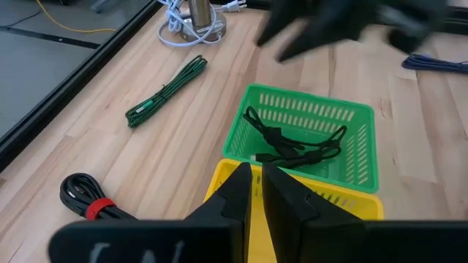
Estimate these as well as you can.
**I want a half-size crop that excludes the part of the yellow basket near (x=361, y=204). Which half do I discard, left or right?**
right

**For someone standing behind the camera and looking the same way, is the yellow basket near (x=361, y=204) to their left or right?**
right

